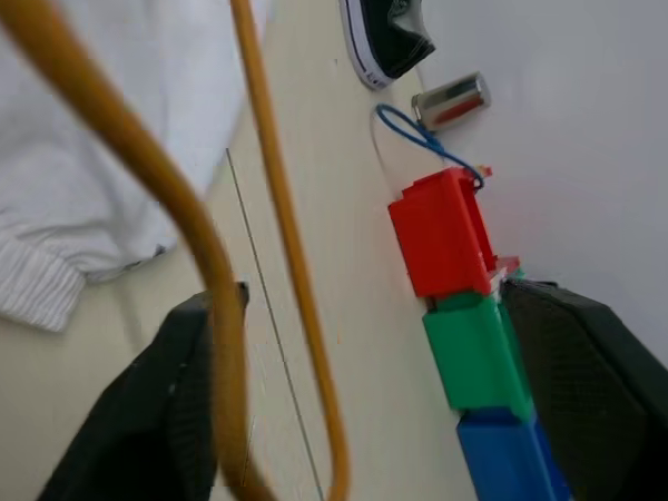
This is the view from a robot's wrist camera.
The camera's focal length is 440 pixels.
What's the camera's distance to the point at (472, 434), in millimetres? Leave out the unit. 471
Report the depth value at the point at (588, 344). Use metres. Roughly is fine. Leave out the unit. 0.07
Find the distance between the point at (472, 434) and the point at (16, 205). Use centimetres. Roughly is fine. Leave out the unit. 46
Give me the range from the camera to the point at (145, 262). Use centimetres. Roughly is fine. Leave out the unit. 22
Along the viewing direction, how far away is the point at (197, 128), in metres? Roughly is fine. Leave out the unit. 0.25
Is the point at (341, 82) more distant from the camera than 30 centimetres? Yes
